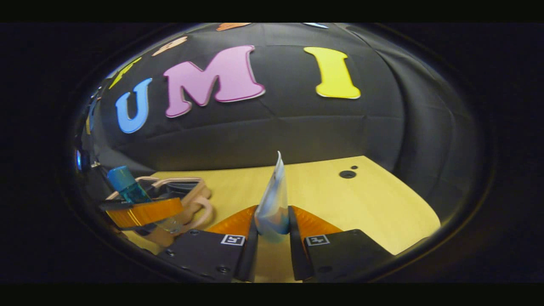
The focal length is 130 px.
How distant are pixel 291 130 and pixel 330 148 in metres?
0.172

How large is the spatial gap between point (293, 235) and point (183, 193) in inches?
15.79

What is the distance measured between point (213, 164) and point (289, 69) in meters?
0.491

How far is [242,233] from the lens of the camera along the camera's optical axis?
80 mm

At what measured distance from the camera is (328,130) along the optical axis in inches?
15.75

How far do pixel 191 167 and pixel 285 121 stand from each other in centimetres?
46.6

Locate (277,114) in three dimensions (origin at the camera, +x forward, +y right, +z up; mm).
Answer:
(370, 15, 169)

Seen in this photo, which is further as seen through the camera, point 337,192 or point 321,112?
point 321,112

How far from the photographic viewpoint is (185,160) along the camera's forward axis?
479 millimetres

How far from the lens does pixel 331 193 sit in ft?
0.890

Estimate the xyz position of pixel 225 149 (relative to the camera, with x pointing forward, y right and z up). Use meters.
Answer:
(0.448, -0.172, 0.057)

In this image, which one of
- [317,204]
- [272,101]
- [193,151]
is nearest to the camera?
[317,204]

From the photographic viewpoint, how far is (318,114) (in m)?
0.364

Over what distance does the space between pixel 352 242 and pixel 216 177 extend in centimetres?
47.9

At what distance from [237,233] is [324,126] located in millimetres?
423

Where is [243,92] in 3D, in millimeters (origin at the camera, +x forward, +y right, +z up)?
(318, -86, 241)

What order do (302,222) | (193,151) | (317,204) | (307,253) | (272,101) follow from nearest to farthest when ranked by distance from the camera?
1. (307,253)
2. (302,222)
3. (317,204)
4. (272,101)
5. (193,151)

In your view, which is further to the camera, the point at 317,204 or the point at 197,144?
the point at 197,144

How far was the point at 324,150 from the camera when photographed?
451 millimetres

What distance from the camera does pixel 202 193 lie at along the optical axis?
305 mm

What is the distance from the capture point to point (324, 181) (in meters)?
0.328

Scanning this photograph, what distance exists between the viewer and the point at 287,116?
1.225ft

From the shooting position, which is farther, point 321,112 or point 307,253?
point 321,112
